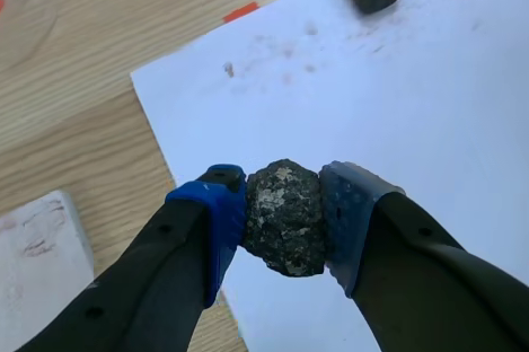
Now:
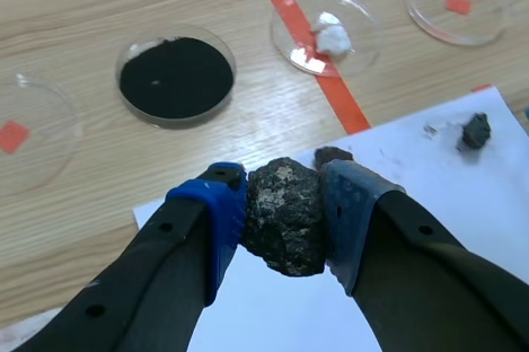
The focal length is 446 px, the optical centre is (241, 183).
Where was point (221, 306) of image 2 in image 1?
hidden
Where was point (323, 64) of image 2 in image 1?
out of view
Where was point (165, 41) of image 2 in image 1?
out of view
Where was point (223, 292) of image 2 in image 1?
[242, 158]
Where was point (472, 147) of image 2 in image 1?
out of view
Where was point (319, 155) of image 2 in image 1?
out of view
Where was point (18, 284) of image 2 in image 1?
[17, 170]
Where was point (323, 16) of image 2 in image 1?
out of view
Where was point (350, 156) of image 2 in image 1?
out of view
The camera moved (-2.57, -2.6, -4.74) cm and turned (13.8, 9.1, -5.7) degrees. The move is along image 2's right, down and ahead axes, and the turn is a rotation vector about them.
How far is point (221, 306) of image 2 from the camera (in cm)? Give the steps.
Match in image 1: hidden, so can't triangulate
Depth by eye ≈ 25.9 cm
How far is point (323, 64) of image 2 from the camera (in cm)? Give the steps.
Match in image 1: out of view, so can't triangulate
Depth by eye ≈ 34.2 cm
